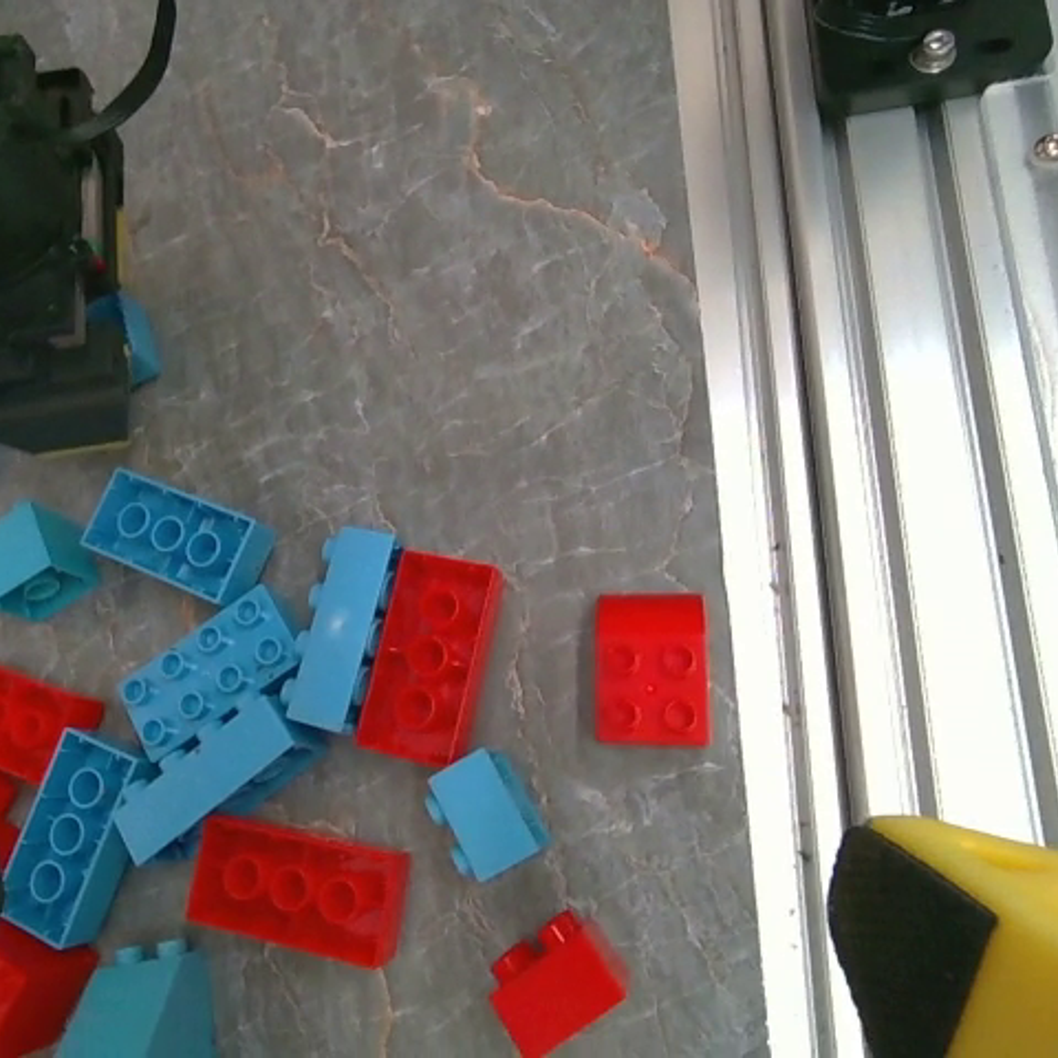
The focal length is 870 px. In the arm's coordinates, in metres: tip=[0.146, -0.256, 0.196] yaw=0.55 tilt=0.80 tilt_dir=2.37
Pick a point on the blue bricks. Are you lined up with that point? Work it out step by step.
Blue bricks: pixel (173, 534)
Spot straight below the gripper: (573, 826)
Gap right in the picture ≈ -0.137 m
Gap up in the picture ≈ 0.102 m
Picture right, in the arm's axes = (cos(yaw), sin(yaw)) = (cos(0.55), sin(0.55)) = (0.853, 0.523)
Picture up, in the arm's axes = (-sin(yaw), cos(yaw)) = (-0.523, 0.853)
Move = gap right * picture right + gap up * picture up = -0.137 * (0.853, 0.523) + 0.102 * (-0.523, 0.853) = (-0.170, 0.015) m
Goal = tip + move = (0.146, -0.256) + (-0.170, 0.015) = (-0.024, -0.241) m
Distance to move = sqrt((-0.170)^2 + 0.015^2) = 0.171 m
Lined up (within 0.02 m)? 0.171 >= 0.02, so no
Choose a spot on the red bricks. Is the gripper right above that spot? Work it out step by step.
Red bricks: pixel (426, 655)
Spot straight below the gripper: (573, 826)
Gap right in the picture ≈ -0.041 m
Gap up in the picture ≈ 0.052 m
Picture right, in the arm's axes = (cos(yaw), sin(yaw)) = (cos(0.55), sin(0.55)) = (0.853, 0.523)
Picture up, in the arm's axes = (-sin(yaw), cos(yaw)) = (-0.523, 0.853)
Move = gap right * picture right + gap up * picture up = -0.041 * (0.853, 0.523) + 0.052 * (-0.523, 0.853) = (-0.062, 0.023) m
Goal = tip + move = (0.146, -0.256) + (-0.062, 0.023) = (0.084, -0.233) m
Distance to move = sqrt((-0.062)^2 + 0.023^2) = 0.066 m
Lined up (within 0.02 m)? 0.066 >= 0.02, so no
